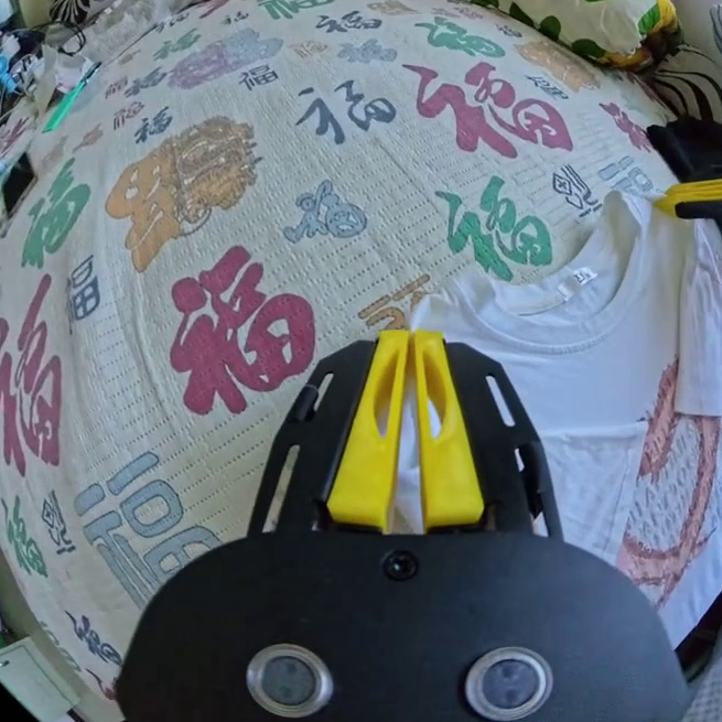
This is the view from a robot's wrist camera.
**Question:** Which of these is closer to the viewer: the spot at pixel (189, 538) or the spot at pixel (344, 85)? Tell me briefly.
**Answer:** The spot at pixel (189, 538) is nearer the lens.

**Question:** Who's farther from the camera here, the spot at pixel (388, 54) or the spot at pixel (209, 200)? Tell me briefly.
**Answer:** The spot at pixel (388, 54) is further.

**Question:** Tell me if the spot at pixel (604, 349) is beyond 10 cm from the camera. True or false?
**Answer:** True

